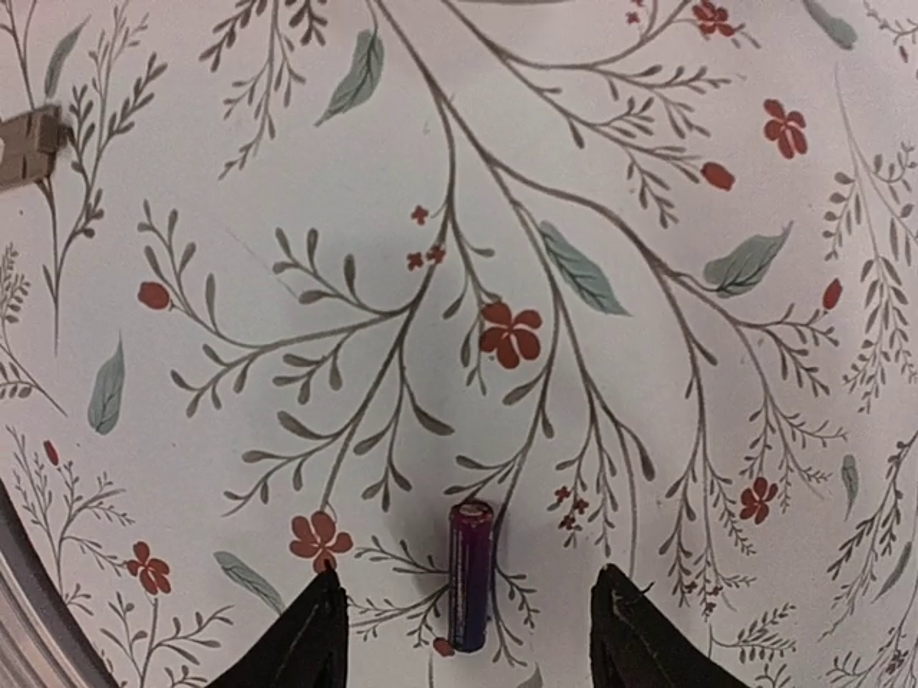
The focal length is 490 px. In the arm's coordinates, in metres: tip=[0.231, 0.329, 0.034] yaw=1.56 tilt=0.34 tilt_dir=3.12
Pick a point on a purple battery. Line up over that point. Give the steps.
Purple battery: pixel (469, 516)
Where the gripper would land: (466, 552)
Offset right in the image ≈ 0.001 m
Offset up in the image ≈ 0.010 m
Image right, in the arm's axes = (cos(yaw), sin(yaw)) = (cos(1.56), sin(1.56)) = (0.011, 1.000)
Image up, in the arm's axes = (-sin(yaw), cos(yaw)) = (-1.000, 0.011)
Move = offset right · image right + offset up · image up = 0.001 · (0.011, 1.000) + 0.010 · (-1.000, 0.011) = (-0.010, 0.001) m
Goal = tip + move = (0.231, 0.329) + (-0.010, 0.001) = (0.221, 0.330) m
Length of the move = √((-0.010)² + 0.001²) = 0.010 m
Lined up before the move (within 0.02 m)? 0.010 < 0.02, so yes
